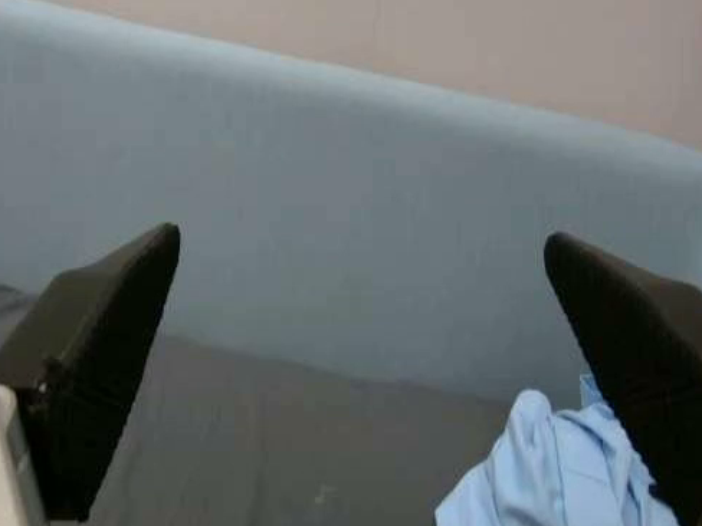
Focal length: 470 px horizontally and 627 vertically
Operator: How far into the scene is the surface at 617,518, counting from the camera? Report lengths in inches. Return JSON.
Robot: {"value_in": 17.7}
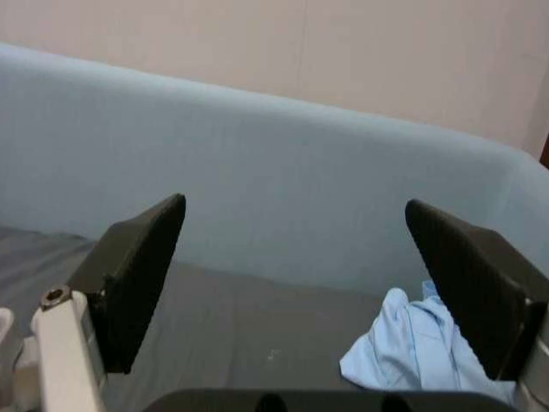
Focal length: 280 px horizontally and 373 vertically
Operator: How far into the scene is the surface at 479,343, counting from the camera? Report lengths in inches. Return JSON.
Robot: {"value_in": 3.5}
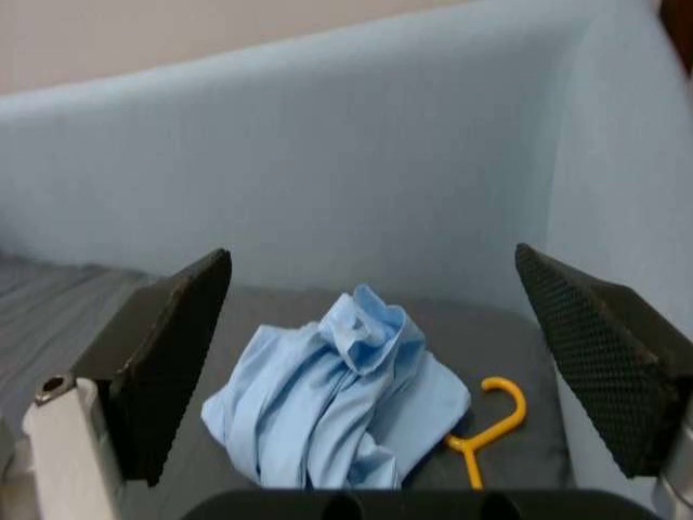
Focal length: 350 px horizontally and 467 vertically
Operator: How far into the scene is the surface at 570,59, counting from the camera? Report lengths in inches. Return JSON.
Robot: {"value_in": 18.1}
